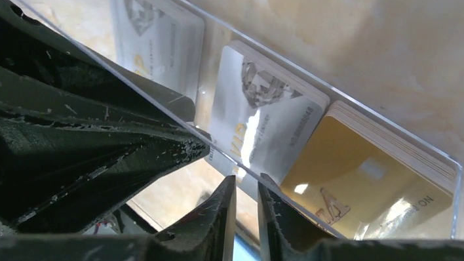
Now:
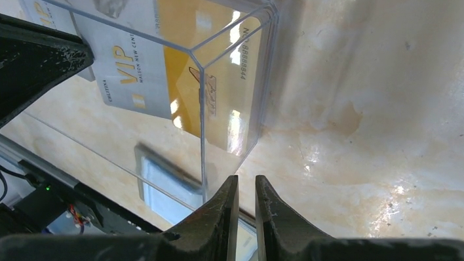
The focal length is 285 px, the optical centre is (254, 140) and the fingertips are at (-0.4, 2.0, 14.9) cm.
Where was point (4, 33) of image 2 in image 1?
[137, 128]
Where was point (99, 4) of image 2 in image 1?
[246, 89]
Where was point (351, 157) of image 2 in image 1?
out of view
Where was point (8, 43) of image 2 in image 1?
[136, 136]
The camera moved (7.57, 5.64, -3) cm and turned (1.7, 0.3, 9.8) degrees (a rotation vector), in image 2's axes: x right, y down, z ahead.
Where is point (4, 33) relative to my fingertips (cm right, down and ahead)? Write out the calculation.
Match in image 1: (137, 128)
Lens distortion: small
Without the rotation = (137, 128) rotated by (-1.7, -0.3, -9.8) degrees = (136, 157)
Disparity in x = 136 - 4 = 132 px
Pixels from centre = 136 - 254 = -118 px
Depth = (focal length * move right - pixels from centre * move ahead) / disparity = (285 * 7.57 - (-118) * (-3)) / 132 = (2157.45 - 354) / 132 = 1803.45 / 132 = 13.7 cm
Right of the camera ~ -12.2 cm
Down from the camera ~ -5.3 cm
Offset = (right, down, depth) - fingertips = (-12.2, -5.3, 13.7) - (-0.4, 2.0, 14.9) = (-11.8, -7.3, -1.2) cm
Between the fingers? no
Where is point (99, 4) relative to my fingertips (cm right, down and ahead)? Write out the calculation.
Match in image 1: (246, 89)
Lens distortion: small
Without the rotation = (246, 89) rotated by (-1.7, -0.3, -9.8) degrees = (237, 100)
Disparity in x = 237 - 99 = 138 px
Pixels from centre = 237 - 254 = -17 px
Depth = (focal length * move right - pixels from centre * move ahead) / disparity = (285 * 7.57 - (-17) * (-3)) / 138 = (2157.45 - 51) / 138 = 2106.45 / 138 = 15.3 cm
Right of the camera = (x - centre x) * depth / focal length = (99 - 254) * 15.3 / 285 = -8.3 cm
Down from the camera = (y - centre y) * depth / focal length = (4 - 140) * 15.3 / 285 = -7.3 cm
Offset = (right, down, depth) - fingertips = (-8.3, -7.3, 15.3) - (-0.4, 2.0, 14.9) = (-7.9, -9.3, 0.4) cm
Between the fingers? no
